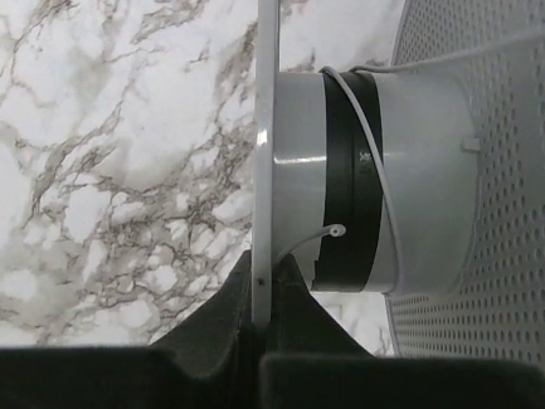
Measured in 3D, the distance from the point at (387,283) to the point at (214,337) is 9.0 cm.
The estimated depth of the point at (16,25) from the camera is 47.1 cm.
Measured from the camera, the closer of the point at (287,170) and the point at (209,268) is the point at (287,170).
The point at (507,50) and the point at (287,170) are 6.7 cm apart.
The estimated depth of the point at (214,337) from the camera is 8.3 cm.
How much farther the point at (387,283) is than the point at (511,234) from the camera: 3.6 cm.
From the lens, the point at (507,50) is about 12.6 cm away.
